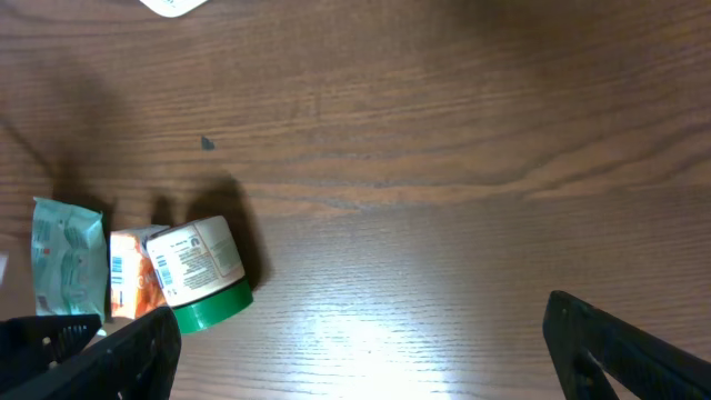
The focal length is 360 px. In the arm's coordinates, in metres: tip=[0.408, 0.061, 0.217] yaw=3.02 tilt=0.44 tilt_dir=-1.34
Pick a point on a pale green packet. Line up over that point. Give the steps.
Pale green packet: pixel (70, 259)
Going straight down, the gripper lands at: (395, 235)
Error right in the picture ≈ -0.311 m
Error up in the picture ≈ -0.028 m
Picture right, in the arm's axes = (cos(yaw), sin(yaw)) = (cos(3.02), sin(3.02)) = (-0.993, 0.121)
Picture up, in the arm's axes = (-sin(yaw), cos(yaw)) = (-0.121, -0.993)
Move = error right * picture right + error up * picture up = -0.311 * (-0.993, 0.121) + (-0.028) * (-0.121, -0.993) = (0.312, -0.010) m
New position = tip + move = (0.408, 0.061) + (0.312, -0.010) = (0.720, 0.051) m
Length of the move = sqrt(0.312^2 + (-0.010)^2) = 0.312 m
Lined up before moving (within 0.02 m)? 0.312 >= 0.02, so no
